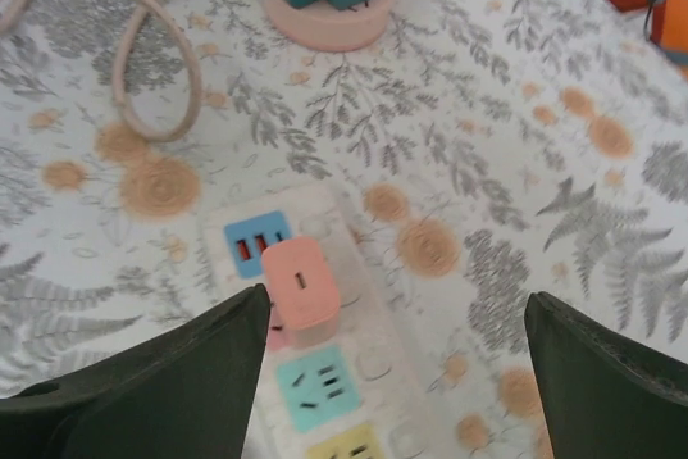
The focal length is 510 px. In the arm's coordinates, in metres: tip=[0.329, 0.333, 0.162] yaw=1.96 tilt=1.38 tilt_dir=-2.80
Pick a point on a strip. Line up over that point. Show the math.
Strip: pixel (374, 458)
Going straight down, the gripper lands at: (347, 391)
Offset right in the picture ≈ 0.016 m
Offset up in the picture ≈ -0.030 m
Picture right, in the arm's axes = (cos(yaw), sin(yaw)) = (cos(1.96), sin(1.96)) = (-0.379, 0.925)
Picture up, in the arm's axes = (-sin(yaw), cos(yaw)) = (-0.925, -0.379)
Move = offset right × picture right + offset up × picture up = 0.016 × (-0.379, 0.925) + (-0.030) × (-0.925, -0.379) = (0.022, 0.026) m
Target = tip + move = (0.329, 0.333) + (0.022, 0.026) = (0.351, 0.359) m
Length of the move = √(0.022² + 0.026²) = 0.034 m
Lined up before the move (within 0.02 m)? 0.034 ≥ 0.02, so no
